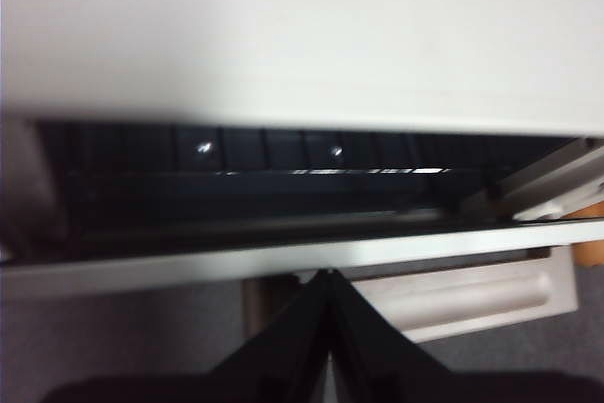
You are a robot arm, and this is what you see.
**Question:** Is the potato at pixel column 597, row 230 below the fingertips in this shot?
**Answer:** no

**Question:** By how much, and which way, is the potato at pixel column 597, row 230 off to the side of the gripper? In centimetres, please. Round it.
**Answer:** right 12

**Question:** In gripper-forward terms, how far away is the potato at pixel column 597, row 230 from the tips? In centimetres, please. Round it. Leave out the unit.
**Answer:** 9

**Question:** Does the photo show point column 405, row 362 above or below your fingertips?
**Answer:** below

